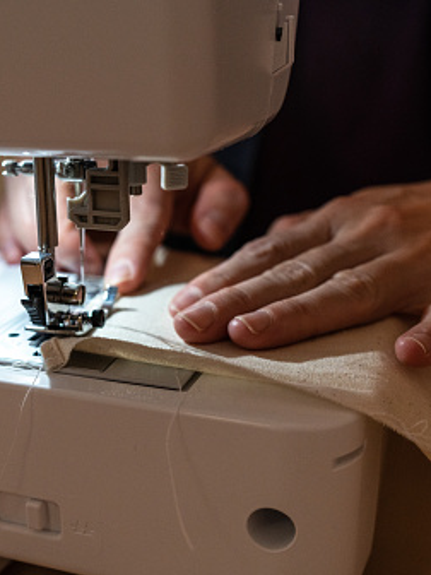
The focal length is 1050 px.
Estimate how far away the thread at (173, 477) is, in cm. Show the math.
Edge pixels: (180, 398), (192, 549)
Real size ≈ 4.1 cm
Size in the image = √((192 - 180)² + (549 - 398)²) = 151 px
Depth = focal length × real size / size in the image = 1050 × 4.1 / 151 = 28.5 cm
